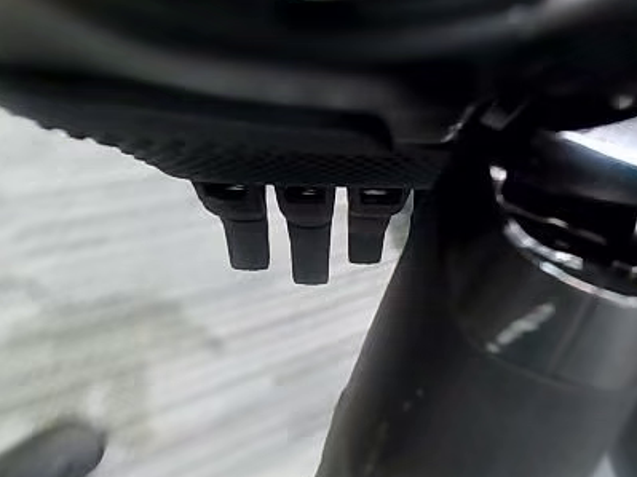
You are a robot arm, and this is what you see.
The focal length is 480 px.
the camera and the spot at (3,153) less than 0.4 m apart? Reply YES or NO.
NO
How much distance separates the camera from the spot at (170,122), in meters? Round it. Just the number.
0.07
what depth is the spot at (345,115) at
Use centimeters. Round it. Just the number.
6
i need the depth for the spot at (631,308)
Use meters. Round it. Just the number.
0.05
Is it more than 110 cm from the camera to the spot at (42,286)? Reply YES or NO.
NO
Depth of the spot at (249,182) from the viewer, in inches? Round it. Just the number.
4
